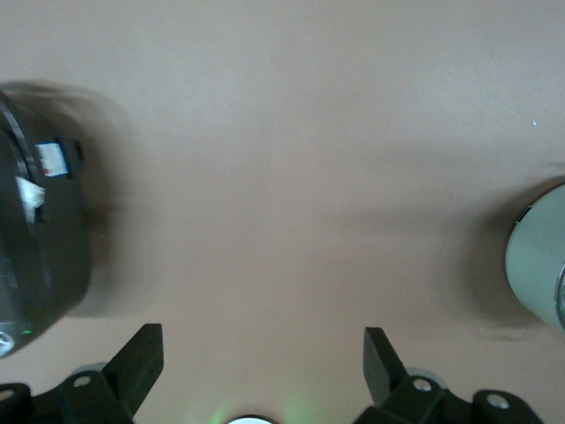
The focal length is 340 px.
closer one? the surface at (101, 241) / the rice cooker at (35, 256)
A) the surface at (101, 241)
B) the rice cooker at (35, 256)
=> B)
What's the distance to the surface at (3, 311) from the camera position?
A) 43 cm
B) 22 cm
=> A)
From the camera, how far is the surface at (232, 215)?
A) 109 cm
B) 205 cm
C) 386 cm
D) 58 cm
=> D)
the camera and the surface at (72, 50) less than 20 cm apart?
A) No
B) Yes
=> A)
